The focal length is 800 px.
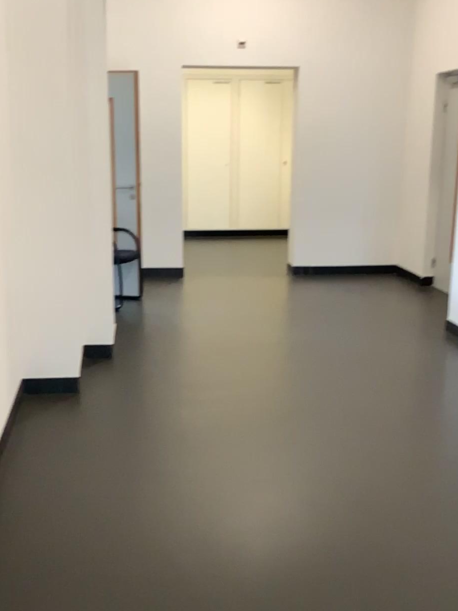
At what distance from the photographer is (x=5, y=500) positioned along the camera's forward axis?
10.5 feet

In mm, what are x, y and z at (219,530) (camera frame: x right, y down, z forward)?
(-35, 848, 2997)

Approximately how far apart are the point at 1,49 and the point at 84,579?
2.68 metres

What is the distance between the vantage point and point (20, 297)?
4.29m

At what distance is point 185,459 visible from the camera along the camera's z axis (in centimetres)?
365

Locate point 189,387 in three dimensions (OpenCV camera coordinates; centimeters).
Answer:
(-23, 48, 467)

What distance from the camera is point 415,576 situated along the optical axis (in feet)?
8.93

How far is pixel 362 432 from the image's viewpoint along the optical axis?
4016 millimetres

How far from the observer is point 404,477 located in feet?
11.5

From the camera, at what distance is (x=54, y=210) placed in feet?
14.3

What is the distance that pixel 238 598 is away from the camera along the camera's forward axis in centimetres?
257

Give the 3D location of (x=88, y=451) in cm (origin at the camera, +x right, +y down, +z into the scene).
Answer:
(-66, 68, 372)

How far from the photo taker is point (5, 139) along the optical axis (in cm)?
413
